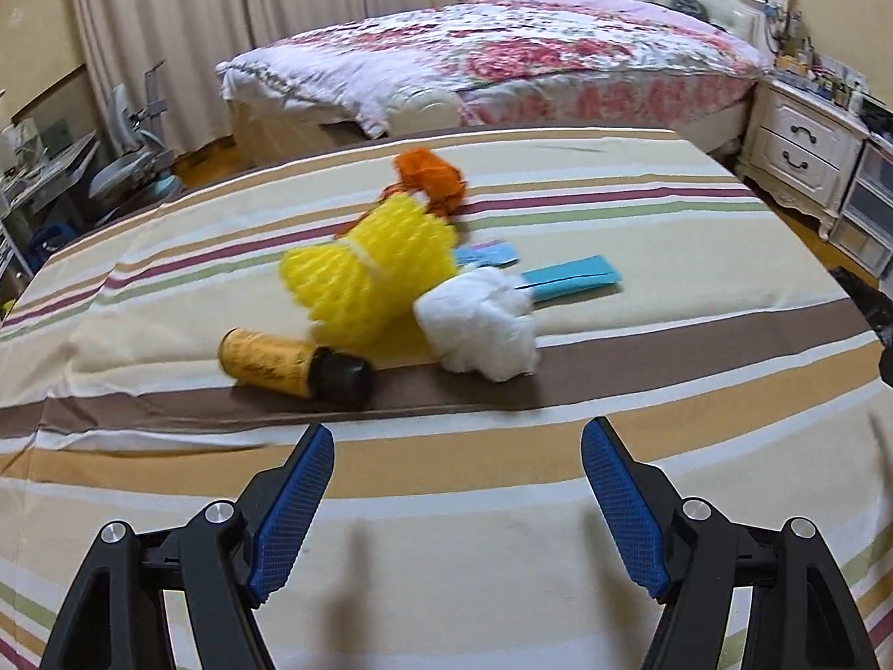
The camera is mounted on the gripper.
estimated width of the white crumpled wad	4 cm
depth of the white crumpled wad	14 cm
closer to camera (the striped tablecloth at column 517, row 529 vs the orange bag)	The striped tablecloth
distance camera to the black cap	15 cm
